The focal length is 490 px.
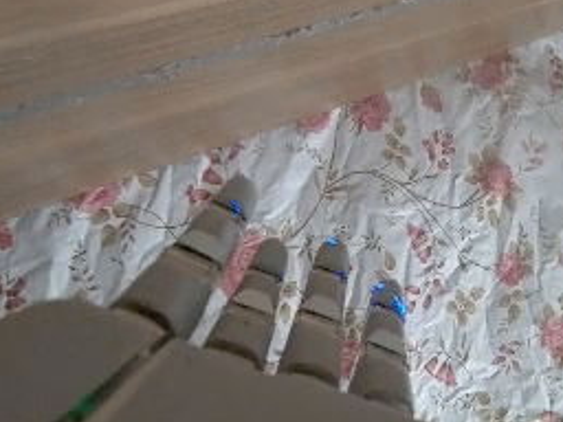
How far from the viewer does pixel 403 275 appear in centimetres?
65.7

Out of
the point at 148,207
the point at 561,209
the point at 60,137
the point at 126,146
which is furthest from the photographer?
the point at 561,209

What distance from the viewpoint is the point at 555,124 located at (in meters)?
0.721

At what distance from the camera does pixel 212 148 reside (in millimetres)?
639

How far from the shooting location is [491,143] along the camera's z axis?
2.298 feet

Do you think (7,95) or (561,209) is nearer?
(7,95)

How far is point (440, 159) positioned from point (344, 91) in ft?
0.588

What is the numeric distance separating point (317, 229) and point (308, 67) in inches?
8.94

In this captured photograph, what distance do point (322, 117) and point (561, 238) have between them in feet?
1.282

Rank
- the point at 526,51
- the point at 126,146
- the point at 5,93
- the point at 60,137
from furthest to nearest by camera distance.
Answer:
the point at 526,51, the point at 126,146, the point at 60,137, the point at 5,93

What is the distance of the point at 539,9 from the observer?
1.989ft

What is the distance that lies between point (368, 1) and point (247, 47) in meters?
0.102

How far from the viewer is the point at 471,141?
70.0 cm

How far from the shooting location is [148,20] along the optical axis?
313mm

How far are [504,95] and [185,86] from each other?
0.519 meters

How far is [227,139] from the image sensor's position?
2.047ft

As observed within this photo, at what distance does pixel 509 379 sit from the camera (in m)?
0.653

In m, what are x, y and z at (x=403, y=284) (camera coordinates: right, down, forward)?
(0.170, 0.094, 0.656)

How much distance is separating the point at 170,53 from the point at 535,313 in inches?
22.95

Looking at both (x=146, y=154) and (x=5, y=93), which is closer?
(x=5, y=93)

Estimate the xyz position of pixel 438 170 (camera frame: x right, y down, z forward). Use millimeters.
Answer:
(227, -53, 685)

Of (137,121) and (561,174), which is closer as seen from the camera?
(137,121)

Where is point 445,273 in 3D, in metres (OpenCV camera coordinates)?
(0.234, 0.082, 0.666)
